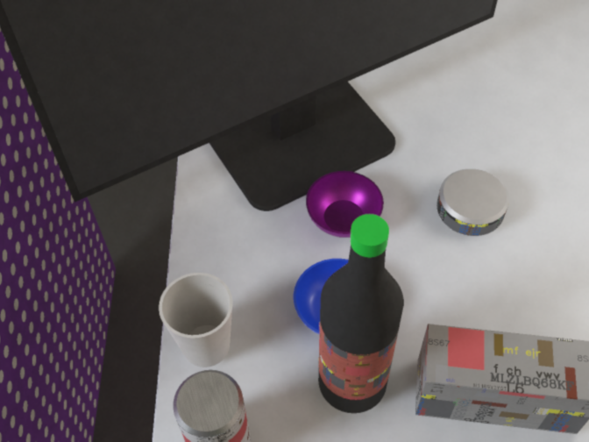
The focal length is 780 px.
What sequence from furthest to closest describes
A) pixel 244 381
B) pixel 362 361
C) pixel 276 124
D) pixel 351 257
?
pixel 276 124 → pixel 244 381 → pixel 362 361 → pixel 351 257

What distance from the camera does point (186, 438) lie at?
2.417ft

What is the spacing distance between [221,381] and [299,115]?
41.9cm

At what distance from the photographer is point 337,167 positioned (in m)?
1.020

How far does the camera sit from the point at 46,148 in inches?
59.21

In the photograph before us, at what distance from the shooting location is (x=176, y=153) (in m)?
0.940

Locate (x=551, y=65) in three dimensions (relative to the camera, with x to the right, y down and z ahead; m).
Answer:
(0.373, -0.226, 1.133)

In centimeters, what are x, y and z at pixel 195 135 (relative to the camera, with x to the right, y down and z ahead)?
(-11.8, -10.3, 93.4)

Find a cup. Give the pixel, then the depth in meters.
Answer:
(198, 315), 0.883 meters

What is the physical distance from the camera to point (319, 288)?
0.922 metres

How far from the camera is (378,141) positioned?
3.424 feet

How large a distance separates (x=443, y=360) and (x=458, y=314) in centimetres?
14.1

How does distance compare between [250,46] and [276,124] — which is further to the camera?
[276,124]

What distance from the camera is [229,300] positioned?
2.675 feet

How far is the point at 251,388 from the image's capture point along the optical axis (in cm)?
86.0

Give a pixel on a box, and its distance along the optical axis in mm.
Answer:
(507,379), 765 mm

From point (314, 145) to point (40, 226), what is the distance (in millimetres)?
668

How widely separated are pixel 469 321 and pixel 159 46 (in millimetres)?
463

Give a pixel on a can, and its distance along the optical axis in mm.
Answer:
[472,202], 955 mm

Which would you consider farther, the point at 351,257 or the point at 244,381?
the point at 244,381
